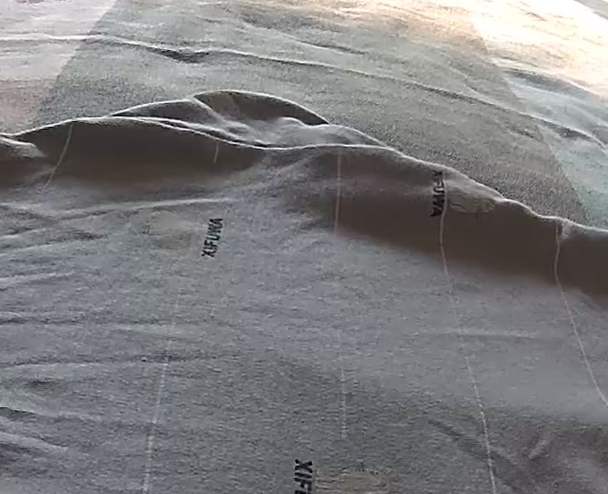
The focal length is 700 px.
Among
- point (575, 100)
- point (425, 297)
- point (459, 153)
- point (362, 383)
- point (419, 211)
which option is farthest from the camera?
point (575, 100)

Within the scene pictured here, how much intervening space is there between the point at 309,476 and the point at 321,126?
15.2cm

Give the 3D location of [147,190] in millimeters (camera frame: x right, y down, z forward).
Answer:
(-52, -19, 233)

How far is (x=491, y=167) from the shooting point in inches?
12.45

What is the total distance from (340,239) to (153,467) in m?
0.111

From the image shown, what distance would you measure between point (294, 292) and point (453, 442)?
0.065 m

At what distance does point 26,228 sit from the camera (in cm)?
20.7

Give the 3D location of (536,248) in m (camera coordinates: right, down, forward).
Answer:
(0.088, -0.002, 0.256)

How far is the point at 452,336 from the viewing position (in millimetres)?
212

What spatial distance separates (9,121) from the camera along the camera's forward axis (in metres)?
0.268

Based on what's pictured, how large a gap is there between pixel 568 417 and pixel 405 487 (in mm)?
62

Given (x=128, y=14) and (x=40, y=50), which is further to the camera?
(x=128, y=14)

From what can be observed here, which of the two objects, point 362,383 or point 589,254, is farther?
point 589,254

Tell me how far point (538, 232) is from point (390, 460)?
127 millimetres

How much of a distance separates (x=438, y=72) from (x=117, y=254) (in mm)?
258

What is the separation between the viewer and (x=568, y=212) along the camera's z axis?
0.994 feet

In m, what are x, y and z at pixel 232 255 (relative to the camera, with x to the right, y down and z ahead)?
(-0.022, 0.003, 0.217)

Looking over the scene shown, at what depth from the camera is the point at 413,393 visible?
0.619ft

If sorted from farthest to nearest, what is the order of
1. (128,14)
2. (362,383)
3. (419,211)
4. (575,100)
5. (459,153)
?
(575,100) > (128,14) > (459,153) > (419,211) > (362,383)

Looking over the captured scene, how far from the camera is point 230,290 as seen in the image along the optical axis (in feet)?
0.670

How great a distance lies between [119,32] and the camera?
36.0 centimetres

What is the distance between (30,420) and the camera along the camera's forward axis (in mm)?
153
